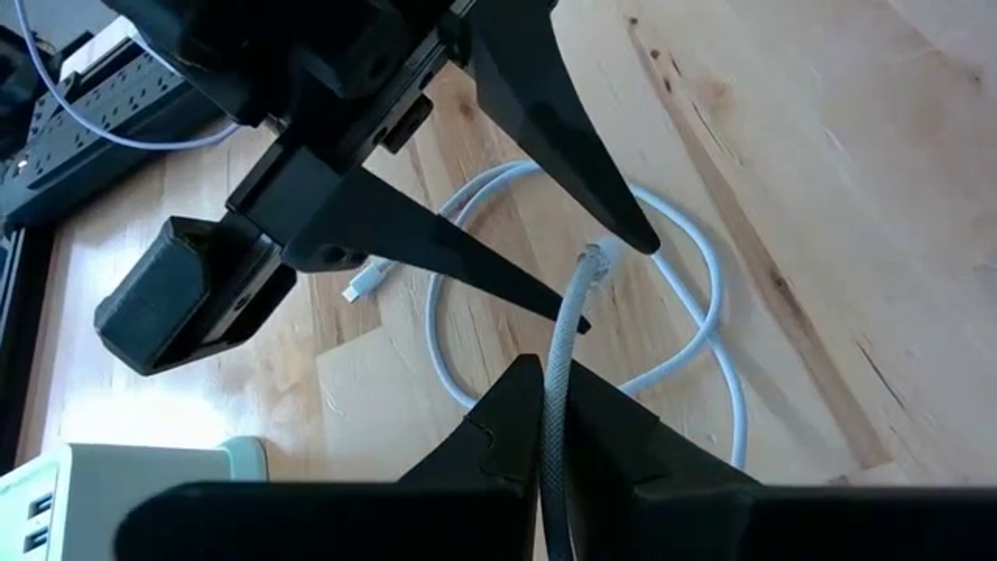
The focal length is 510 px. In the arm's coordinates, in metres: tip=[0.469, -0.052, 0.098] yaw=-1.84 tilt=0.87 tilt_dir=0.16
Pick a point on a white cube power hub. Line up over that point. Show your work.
White cube power hub: pixel (70, 493)
Going straight down, the gripper lands at: (645, 429)
Gap right in the image ≈ -0.197 m
Gap up in the image ≈ -0.021 m
Image right, in the arm's axes = (cos(yaw), sin(yaw)) = (cos(-1.84), sin(-1.84)) = (-0.266, -0.964)
Image up, in the arm's axes = (-sin(yaw), cos(yaw)) = (0.964, -0.266)
Move = gap right × image right + gap up × image up = -0.197 × (-0.266, -0.964) + (-0.021) × (0.964, -0.266) = (0.032, 0.195) m
Goal = tip + move = (0.469, -0.052) + (0.032, 0.195) = (0.501, 0.143) m
Length of the move = √(0.032² + 0.195²) = 0.198 m
Lined up before moving (within 0.02 m)? 0.198 ≥ 0.02, so no
